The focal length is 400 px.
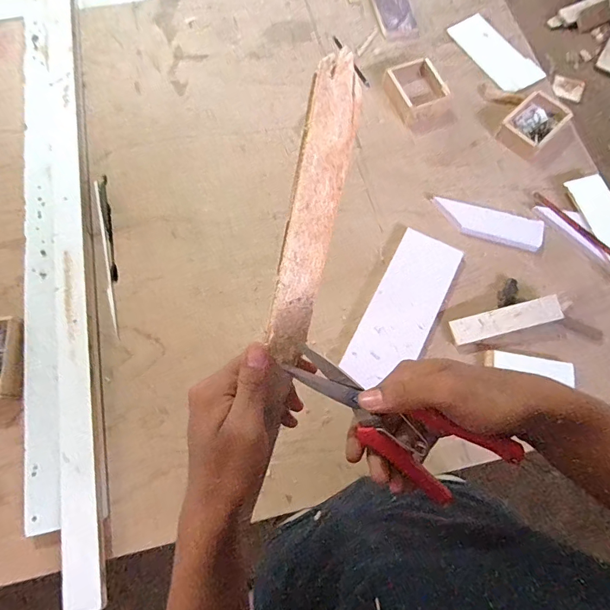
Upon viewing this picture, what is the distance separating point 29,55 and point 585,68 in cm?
218.7

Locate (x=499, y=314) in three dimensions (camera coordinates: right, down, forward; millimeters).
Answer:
(347, 17, 711)

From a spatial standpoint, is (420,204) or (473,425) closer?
(473,425)

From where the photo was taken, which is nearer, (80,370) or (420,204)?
(80,370)

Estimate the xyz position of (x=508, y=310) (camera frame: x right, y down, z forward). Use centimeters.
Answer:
(36.3, 0.9, 71.0)

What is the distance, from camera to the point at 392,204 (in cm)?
80.9

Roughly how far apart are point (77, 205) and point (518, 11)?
2.454 metres

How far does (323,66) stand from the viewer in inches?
9.68

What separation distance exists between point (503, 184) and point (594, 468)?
2.108ft

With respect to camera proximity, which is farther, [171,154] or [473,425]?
[171,154]

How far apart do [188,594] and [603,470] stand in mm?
327

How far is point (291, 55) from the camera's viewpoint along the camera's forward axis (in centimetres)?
93.2

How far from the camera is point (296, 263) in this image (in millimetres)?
288

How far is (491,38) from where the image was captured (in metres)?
0.953

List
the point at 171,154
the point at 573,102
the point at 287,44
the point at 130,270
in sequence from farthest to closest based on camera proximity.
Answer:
the point at 573,102
the point at 287,44
the point at 171,154
the point at 130,270

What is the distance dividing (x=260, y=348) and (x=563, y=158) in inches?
33.28

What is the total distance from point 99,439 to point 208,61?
836 mm

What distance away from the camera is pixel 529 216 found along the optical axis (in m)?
0.785

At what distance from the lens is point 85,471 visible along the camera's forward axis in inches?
24.19

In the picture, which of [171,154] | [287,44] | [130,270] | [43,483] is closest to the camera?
[43,483]

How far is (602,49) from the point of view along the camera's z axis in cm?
189.2

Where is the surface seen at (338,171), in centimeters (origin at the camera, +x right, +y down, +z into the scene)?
(2.4, -9.4, 28.2)

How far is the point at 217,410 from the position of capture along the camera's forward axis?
28.4 centimetres
